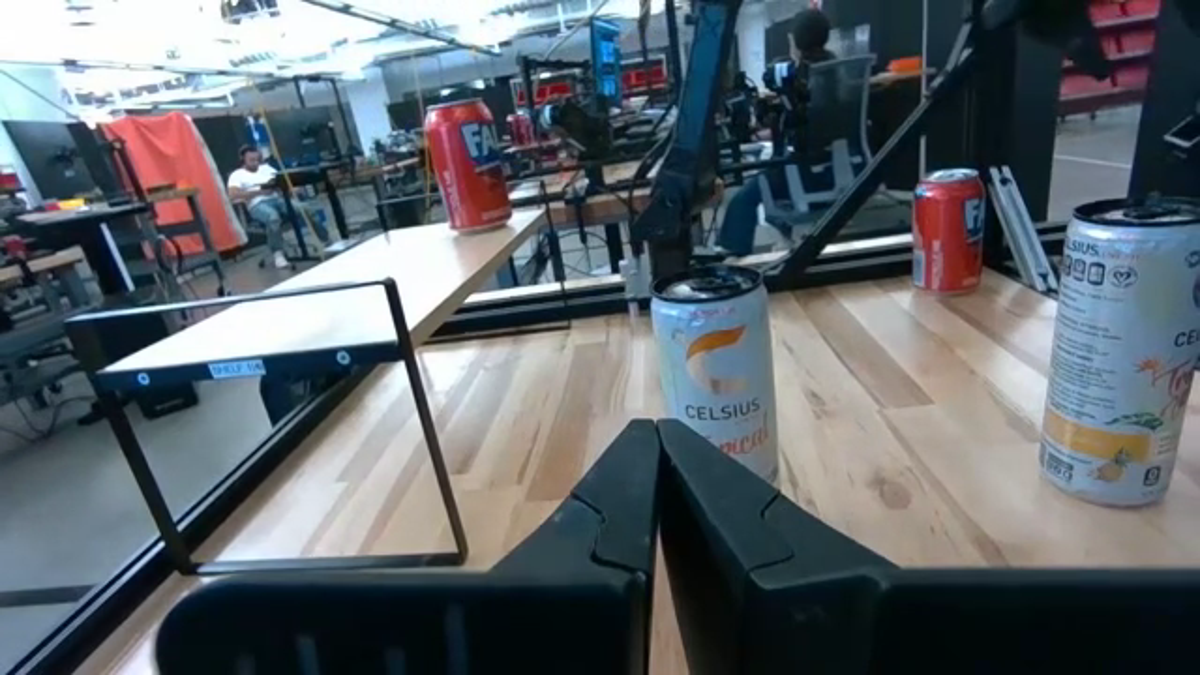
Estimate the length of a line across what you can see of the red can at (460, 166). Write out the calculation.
True size ~ 6.5 cm
Edges: (435, 173), (499, 158)
Size in the image = sqrt((499 - 435)**2 + (173 - 158)**2) = 66 px
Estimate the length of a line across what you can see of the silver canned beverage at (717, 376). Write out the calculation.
True size ~ 5.4 cm
Edges: (662, 382), (770, 371)
Size in the image = sqrt((770 - 662)**2 + (382 - 371)**2) = 109 px
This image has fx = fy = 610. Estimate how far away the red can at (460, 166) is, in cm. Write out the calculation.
Depth = focal length * true size / size in the image = 610 * 6.5 / 66 = 60.1 cm
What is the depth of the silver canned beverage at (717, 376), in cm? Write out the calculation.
Depth = focal length * true size / size in the image = 610 * 5.4 / 109 = 30.2 cm
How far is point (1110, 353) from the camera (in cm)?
29.6
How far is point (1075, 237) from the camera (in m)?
0.300
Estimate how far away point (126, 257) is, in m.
3.673
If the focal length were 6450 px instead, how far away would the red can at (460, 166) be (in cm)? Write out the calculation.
Depth = focal length * true size / size in the image = 6450 * 6.5 / 66 = 635.2 cm
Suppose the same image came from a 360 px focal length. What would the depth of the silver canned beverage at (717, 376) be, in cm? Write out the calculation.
Depth = focal length * true size / size in the image = 360 * 5.4 / 109 = 17.8 cm
